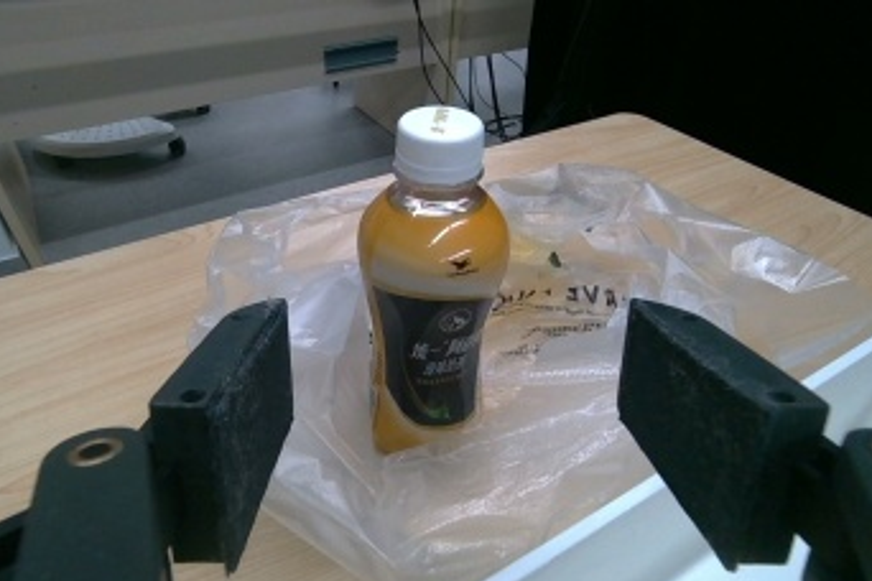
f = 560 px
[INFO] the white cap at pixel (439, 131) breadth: 29 mm
